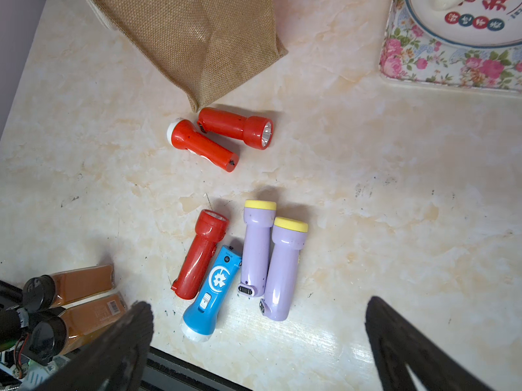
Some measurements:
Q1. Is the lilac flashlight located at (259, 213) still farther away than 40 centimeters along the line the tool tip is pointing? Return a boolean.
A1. false

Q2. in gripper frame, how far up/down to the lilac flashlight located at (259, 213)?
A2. down 7.2 centimeters

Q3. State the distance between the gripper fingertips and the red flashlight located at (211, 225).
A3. 22.5 centimeters

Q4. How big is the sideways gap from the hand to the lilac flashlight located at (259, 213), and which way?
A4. left 0.2 centimeters

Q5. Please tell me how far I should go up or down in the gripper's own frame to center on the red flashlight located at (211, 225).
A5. down 9.5 centimeters

